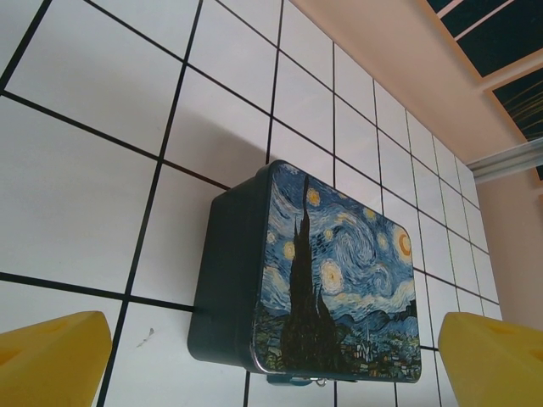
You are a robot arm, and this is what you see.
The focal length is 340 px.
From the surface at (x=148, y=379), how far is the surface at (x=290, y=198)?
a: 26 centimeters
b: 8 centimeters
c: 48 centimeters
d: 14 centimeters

d

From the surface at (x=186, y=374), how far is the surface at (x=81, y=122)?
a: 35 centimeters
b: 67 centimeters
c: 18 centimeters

c

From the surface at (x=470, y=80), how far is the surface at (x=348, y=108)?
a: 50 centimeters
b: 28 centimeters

b

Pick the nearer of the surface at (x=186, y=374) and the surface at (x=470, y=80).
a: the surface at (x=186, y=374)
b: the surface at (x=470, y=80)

a

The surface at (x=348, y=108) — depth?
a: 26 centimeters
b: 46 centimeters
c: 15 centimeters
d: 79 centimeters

b

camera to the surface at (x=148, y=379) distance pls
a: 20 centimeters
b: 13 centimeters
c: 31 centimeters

a

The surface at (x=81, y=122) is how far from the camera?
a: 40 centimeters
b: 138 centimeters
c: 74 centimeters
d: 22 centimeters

d

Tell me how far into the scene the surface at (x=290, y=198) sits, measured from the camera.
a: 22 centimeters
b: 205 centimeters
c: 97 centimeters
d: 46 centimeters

a

